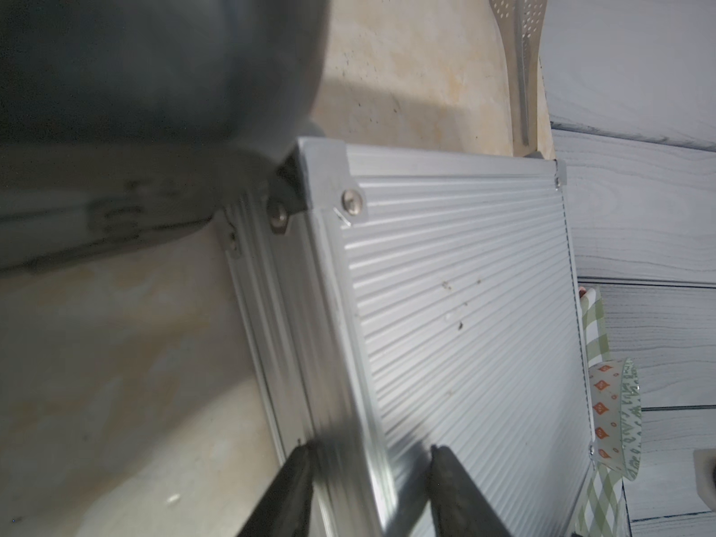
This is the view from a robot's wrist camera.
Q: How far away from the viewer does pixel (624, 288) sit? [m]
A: 0.433
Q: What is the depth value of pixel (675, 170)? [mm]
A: 372
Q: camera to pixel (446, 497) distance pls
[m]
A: 0.069
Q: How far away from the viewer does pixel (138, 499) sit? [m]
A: 0.089
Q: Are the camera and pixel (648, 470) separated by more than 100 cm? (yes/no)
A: no
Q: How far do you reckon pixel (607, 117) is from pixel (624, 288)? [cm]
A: 22.3
